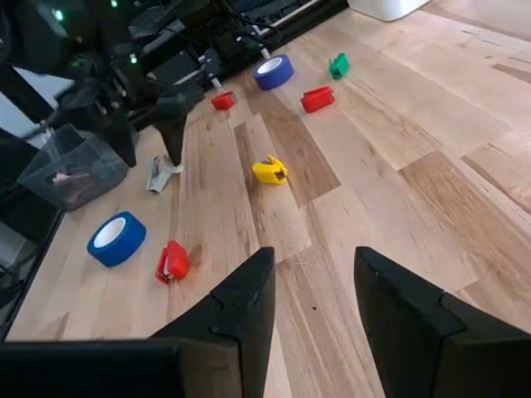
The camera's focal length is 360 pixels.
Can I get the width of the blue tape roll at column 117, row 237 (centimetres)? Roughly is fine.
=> 6
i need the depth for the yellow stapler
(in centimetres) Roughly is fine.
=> 36
